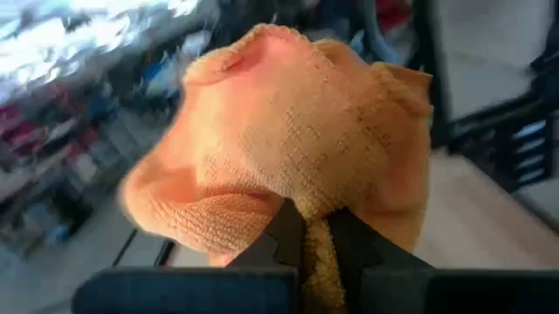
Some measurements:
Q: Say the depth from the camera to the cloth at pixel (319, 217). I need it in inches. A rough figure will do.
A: 3 in
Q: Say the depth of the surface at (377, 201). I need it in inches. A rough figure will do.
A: 4 in
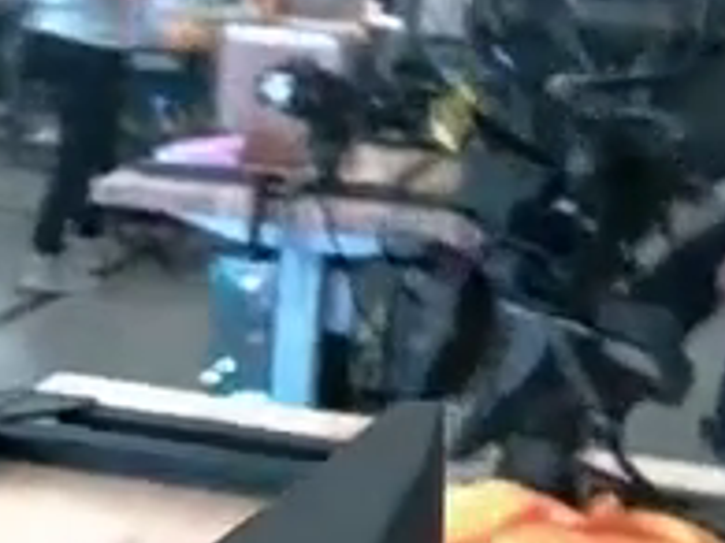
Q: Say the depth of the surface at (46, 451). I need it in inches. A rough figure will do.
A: 33 in
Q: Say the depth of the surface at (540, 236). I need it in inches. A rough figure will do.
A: 23 in
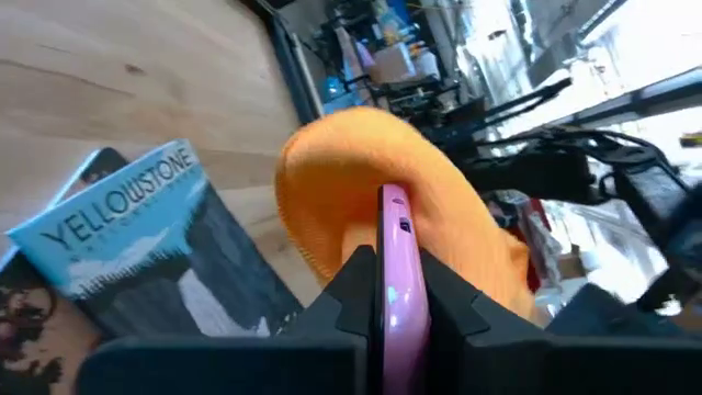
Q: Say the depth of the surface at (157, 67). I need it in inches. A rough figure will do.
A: 13 in
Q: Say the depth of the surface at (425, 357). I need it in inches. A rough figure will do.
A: 3 in
